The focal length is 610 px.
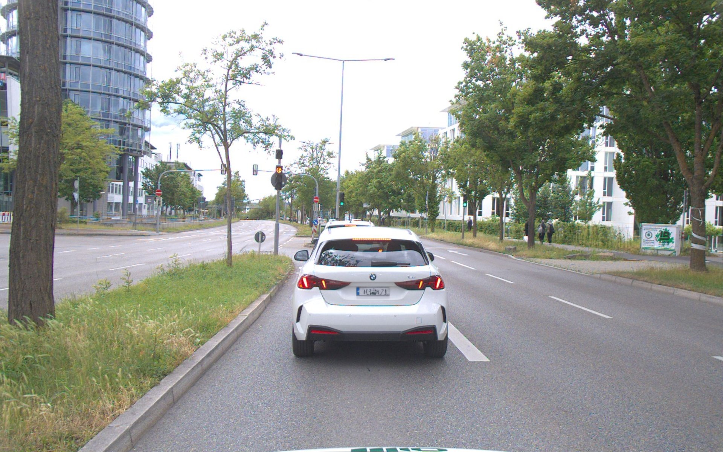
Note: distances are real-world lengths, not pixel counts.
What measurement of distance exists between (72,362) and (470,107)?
1127 inches

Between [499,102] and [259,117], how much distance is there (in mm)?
18308

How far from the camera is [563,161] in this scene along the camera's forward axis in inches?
1267

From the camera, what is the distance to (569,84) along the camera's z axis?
20723 mm

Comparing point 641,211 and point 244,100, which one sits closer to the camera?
point 244,100

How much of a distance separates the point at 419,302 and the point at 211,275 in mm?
8439

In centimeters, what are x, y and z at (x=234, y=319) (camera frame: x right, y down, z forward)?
(-193, 134, 884)

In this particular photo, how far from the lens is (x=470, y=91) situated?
31.8 m

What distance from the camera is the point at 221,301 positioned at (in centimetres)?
1000

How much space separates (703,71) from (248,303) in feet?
46.2

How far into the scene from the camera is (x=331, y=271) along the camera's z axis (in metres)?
6.48

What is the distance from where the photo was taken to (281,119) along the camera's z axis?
52.4 feet

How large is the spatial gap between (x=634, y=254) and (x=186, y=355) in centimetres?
2789

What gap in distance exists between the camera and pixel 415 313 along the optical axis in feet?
21.2

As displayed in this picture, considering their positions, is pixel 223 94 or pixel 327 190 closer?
pixel 223 94

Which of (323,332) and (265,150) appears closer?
(323,332)

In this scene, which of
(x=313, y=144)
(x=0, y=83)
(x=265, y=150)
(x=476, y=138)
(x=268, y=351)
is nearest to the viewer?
(x=268, y=351)

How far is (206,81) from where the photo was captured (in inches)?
621

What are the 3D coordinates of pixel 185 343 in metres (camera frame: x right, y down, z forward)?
(-1.92, 1.22, 6.43)

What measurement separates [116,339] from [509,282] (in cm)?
1202

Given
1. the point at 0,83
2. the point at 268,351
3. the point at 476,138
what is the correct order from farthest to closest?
the point at 0,83
the point at 476,138
the point at 268,351

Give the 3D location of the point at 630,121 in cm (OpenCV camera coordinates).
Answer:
(779, -285, 1804)

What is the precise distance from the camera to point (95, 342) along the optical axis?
6034 mm
